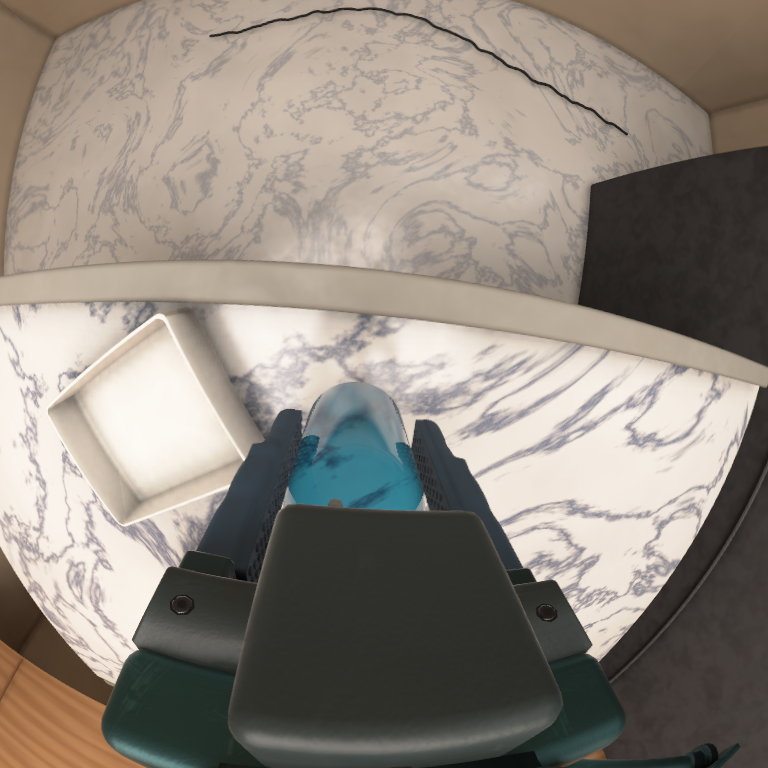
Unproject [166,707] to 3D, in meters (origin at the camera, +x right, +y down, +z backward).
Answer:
(-0.030, 0.044, -0.025)

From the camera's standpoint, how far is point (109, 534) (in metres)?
0.289

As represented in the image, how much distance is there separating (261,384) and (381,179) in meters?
0.871

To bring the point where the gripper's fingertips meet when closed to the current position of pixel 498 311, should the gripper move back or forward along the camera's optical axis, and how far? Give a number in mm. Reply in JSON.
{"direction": "forward", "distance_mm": 54}

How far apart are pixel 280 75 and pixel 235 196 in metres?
0.440

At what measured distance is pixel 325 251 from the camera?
93.6cm

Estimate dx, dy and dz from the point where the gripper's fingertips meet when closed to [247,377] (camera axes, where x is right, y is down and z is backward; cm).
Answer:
(-9.1, -2.7, -8.0)

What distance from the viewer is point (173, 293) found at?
199mm

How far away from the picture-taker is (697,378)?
0.282m

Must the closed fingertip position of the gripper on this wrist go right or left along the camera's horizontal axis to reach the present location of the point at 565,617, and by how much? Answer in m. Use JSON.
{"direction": "right", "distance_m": 0.048}

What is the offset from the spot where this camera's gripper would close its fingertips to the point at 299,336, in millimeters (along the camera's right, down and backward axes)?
(-48, -57, -74)

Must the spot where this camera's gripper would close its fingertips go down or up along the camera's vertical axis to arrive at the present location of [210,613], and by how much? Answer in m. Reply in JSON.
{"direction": "down", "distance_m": 0.017}

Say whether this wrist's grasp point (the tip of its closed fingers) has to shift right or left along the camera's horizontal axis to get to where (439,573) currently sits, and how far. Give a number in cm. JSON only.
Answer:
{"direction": "right", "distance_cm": 1.9}

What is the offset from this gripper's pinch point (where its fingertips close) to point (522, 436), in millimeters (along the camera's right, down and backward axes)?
(133, 23, -114)

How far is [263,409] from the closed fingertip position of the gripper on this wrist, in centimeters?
12.0

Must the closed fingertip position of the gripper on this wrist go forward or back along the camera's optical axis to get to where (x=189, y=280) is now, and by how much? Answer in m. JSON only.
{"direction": "forward", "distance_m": 0.031}

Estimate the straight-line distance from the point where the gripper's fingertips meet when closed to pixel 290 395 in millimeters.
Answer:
106

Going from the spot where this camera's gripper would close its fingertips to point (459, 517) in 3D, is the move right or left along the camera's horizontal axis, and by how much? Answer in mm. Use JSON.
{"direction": "right", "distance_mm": 24}

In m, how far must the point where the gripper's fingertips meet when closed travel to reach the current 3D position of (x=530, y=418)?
0.176

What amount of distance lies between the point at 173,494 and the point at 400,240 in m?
0.892
